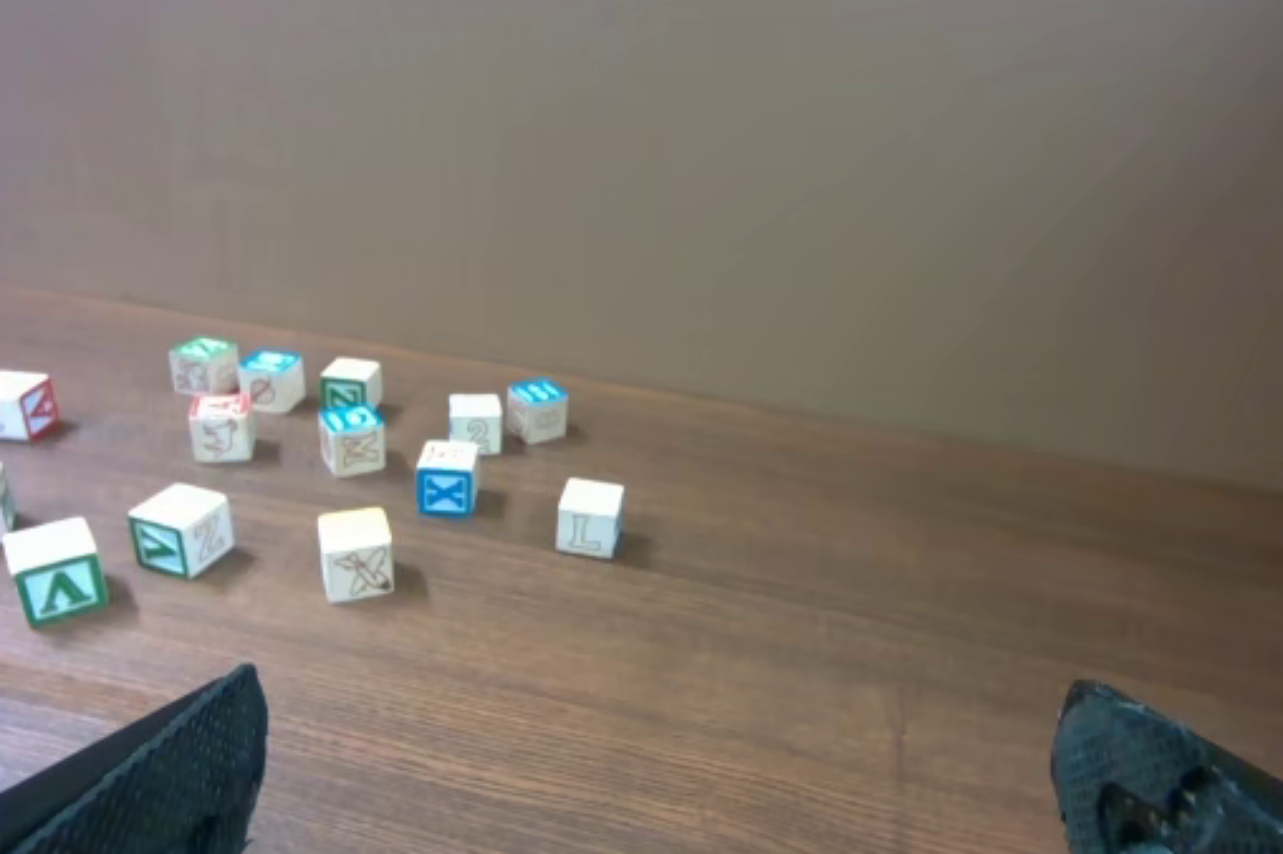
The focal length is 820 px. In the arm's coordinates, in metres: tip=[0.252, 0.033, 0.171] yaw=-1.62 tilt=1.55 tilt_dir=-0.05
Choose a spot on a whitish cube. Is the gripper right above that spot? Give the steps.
Whitish cube: pixel (183, 536)
Where the gripper would land: below the image
Gap right in the image ~ -0.200 m
Gap up in the image ~ 0.238 m
Image right, in the arm's axes = (cos(yaw), sin(yaw)) = (cos(-1.62), sin(-1.62)) = (-0.049, -0.999)
Image up, in the arm's axes = (-sin(yaw), cos(yaw)) = (0.999, -0.049)
Move = gap right * image right + gap up * image up = -0.200 * (-0.049, -0.999) + 0.238 * (0.999, -0.049) = (0.248, 0.188) m
Goal = tip + move = (0.252, 0.033) + (0.248, 0.188) = (0.500, 0.221) m
Distance to move = sqrt(0.248**2 + 0.188**2) = 0.311 m
Lined up (within 0.02 m)? 0.311 >= 0.02, so no
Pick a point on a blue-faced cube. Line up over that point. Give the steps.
Blue-faced cube: pixel (448, 463)
Where the gripper would land: below the image
Gap right in the image ~ -0.099 m
Gap up in the image ~ 0.320 m
Image right, in the arm's axes = (cos(yaw), sin(yaw)) = (cos(-1.62), sin(-1.62)) = (-0.049, -0.999)
Image up, in the arm's axes = (-sin(yaw), cos(yaw)) = (0.999, -0.049)
Move = gap right * image right + gap up * image up = -0.099 * (-0.049, -0.999) + 0.320 * (0.999, -0.049) = (0.325, 0.083) m
Goal = tip + move = (0.252, 0.033) + (0.325, 0.083) = (0.577, 0.116) m
Distance to move = sqrt(0.325**2 + 0.083**2) = 0.335 m
Already lined up (within 0.02 m)? 0.335 >= 0.02, so no
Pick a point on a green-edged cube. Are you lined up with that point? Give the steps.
Green-edged cube: pixel (54, 564)
Where the gripper would land: below the image
Gap right in the image ~ -0.234 m
Gap up in the image ~ 0.205 m
Image right, in the arm's axes = (cos(yaw), sin(yaw)) = (cos(-1.62), sin(-1.62)) = (-0.049, -0.999)
Image up, in the arm's axes = (-sin(yaw), cos(yaw)) = (0.999, -0.049)
Move = gap right * image right + gap up * image up = -0.234 * (-0.049, -0.999) + 0.205 * (0.999, -0.049) = (0.216, 0.224) m
Goal = tip + move = (0.252, 0.033) + (0.216, 0.224) = (0.468, 0.257) m
Distance to move = sqrt(0.216**2 + 0.224**2) = 0.311 m
Lined up (within 0.02 m)? 0.311 >= 0.02, so no
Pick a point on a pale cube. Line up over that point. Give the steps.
Pale cube: pixel (357, 544)
Where the gripper would land: below the image
Gap right in the image ~ -0.121 m
Gap up in the image ~ 0.238 m
Image right, in the arm's axes = (cos(yaw), sin(yaw)) = (cos(-1.62), sin(-1.62)) = (-0.049, -0.999)
Image up, in the arm's axes = (-sin(yaw), cos(yaw)) = (0.999, -0.049)
Move = gap right * image right + gap up * image up = -0.121 * (-0.049, -0.999) + 0.238 * (0.999, -0.049) = (0.244, 0.109) m
Goal = tip + move = (0.252, 0.033) + (0.244, 0.109) = (0.496, 0.142) m
Distance to move = sqrt(0.244**2 + 0.109**2) = 0.267 m
Already lined up (within 0.02 m)? 0.267 >= 0.02, so no
